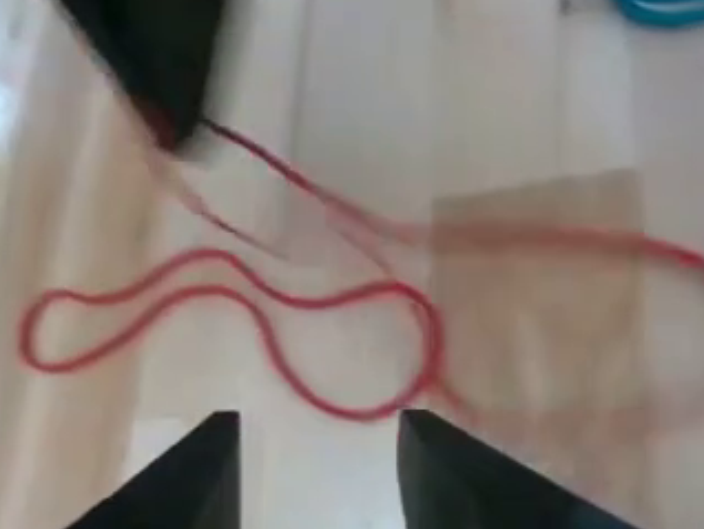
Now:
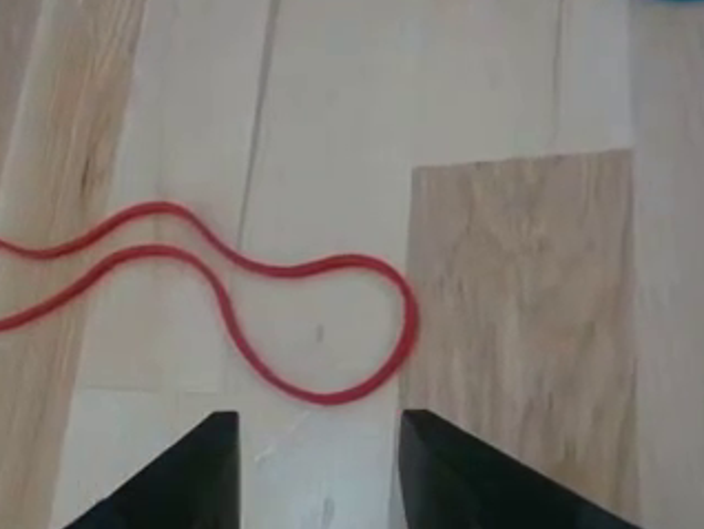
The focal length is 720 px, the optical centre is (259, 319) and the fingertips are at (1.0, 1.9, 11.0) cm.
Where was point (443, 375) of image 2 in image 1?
[468, 388]
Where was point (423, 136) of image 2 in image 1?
[442, 168]
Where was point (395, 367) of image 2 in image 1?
[424, 382]
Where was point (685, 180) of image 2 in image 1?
[688, 192]
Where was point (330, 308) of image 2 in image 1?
[362, 332]
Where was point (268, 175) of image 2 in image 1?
[302, 216]
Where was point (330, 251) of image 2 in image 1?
[360, 280]
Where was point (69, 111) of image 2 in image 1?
[123, 172]
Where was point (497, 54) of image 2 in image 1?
[504, 89]
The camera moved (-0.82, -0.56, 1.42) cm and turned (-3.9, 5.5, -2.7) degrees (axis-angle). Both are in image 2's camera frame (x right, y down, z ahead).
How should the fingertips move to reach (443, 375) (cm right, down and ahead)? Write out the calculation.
Match in image 1: (468, 388)
Lens distortion: small
Without the rotation = (468, 388) rotated by (3.9, -5.5, 2.7) degrees = (392, 346)
Parallax in x = 392 - 443 = -51 px
Pixels from centre = 392 - 259 = 133 px
Depth = (focal length · move right - pixels from centre · move ahead) / parallax = (720 · (-0.82) - 133 · 1.42) / (-51) = (-590.4 - 188.86) / (-51) = -779.26 / (-51) = 15.3 cm
Right of the camera = (x - centre x) · depth / focal length = (443 - 259) · 15.3 / 720 = 3.9 cm
Down from the camera = (y - centre y) · depth / focal length = (375 - 319) · 15.3 / 720 = 1.2 cm
Offset = (right, down, depth) - fingertips = (3.9, 1.2, 15.3) - (1.0, 1.9, 11.0) = (2.9, -0.7, 4.3) cm
Between the fingers? no
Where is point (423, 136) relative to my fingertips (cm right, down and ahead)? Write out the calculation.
Match in image 1: (442, 168)
Lens distortion: small
Without the rotation = (442, 168) rotated by (3.9, -5.5, 2.7) degrees = (380, 127)
Parallax in x = 380 - 423 = -43 px
Pixels from centre = 380 - 259 = 121 px
Depth = (focal length · move right - pixels from centre · move ahead) / parallax = (720 · (-0.82) - 121 · 1.42) / (-43) = (-590.4 - 171.82) / (-43) = -762.22 / (-43) = 17.7 cm
Right of the camera = (x - centre x) · depth / focal length = (423 - 259) · 17.7 / 720 = 4.0 cm
Down from the camera = (y - centre y) · depth / focal length = (136 - 319) · 17.7 / 720 = -4.5 cm
Offset = (right, down, depth) - fingertips = (4.0, -4.5, 17.7) - (1.0, 1.9, 11.0) = (3.0, -6.4, 6.7) cm
Between the fingers? no
